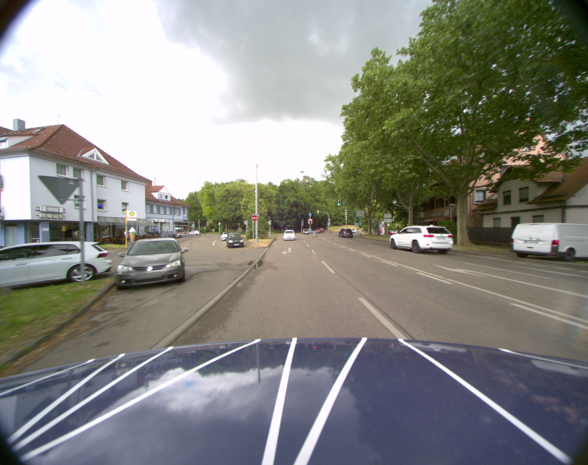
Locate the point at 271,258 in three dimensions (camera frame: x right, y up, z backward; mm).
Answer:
(-1543, -1510, -13310)

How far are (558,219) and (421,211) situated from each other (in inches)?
883

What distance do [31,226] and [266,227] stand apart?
24.5 metres

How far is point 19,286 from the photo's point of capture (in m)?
6.10

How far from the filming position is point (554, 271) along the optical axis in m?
7.96

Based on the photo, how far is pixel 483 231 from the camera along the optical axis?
836 inches

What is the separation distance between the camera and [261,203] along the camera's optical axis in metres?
39.5

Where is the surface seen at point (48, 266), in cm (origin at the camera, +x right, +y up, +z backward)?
(-776, -100, -649)

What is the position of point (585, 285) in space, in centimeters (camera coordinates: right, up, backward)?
(826, -144, -587)

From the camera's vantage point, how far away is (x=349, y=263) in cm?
987

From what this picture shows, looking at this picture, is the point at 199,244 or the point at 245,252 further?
the point at 199,244

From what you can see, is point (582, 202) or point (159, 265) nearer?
point (159, 265)

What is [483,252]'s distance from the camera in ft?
48.2

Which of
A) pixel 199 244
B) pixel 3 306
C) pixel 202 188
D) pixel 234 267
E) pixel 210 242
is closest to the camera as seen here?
pixel 3 306

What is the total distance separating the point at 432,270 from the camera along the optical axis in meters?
8.00

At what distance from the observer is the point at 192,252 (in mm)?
17690

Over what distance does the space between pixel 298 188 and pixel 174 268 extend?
5987 centimetres

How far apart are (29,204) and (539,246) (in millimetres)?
36332

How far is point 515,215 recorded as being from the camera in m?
19.4

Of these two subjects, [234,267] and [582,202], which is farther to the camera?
[582,202]

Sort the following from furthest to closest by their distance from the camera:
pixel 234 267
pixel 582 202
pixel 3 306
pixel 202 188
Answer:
pixel 202 188 > pixel 582 202 > pixel 234 267 > pixel 3 306

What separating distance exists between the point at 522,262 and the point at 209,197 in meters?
83.3

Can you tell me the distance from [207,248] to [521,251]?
78.2 ft
